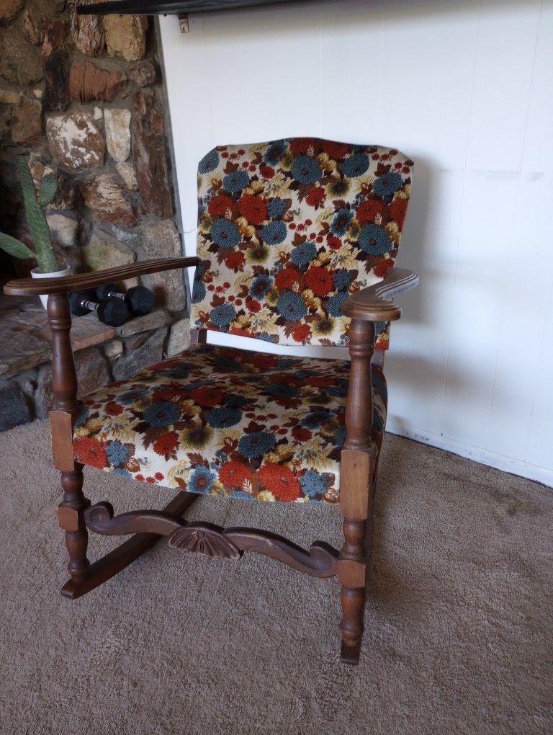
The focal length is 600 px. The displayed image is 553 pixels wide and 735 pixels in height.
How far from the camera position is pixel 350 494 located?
0.97 m

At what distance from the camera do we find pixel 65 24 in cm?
194

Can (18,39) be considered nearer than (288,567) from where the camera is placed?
No

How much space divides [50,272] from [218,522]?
105cm

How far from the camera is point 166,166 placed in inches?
78.5

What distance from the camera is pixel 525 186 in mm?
1406

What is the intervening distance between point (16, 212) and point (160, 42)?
34.8 inches

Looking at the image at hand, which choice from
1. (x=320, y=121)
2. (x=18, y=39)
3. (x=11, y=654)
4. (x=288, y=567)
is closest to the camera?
(x=11, y=654)

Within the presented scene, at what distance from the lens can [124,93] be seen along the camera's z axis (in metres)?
1.93

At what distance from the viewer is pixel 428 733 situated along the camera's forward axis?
96cm

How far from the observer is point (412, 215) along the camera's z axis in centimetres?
161

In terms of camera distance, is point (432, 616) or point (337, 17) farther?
point (337, 17)

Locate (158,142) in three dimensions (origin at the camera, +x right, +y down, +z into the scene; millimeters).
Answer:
(-387, -736, 1961)

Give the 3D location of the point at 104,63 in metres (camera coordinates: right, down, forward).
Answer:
(-0.55, -0.98, 1.93)

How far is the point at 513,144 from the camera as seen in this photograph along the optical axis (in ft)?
4.58

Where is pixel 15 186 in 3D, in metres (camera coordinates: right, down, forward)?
(-0.99, -0.69, 2.28)

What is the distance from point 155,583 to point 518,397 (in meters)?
1.02

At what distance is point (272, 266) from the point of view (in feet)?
4.64

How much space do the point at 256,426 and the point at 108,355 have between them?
3.89ft

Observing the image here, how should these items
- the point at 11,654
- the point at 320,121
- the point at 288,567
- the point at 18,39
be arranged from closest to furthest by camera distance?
the point at 11,654
the point at 288,567
the point at 320,121
the point at 18,39

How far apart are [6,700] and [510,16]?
1683mm

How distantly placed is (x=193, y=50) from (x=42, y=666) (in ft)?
5.47
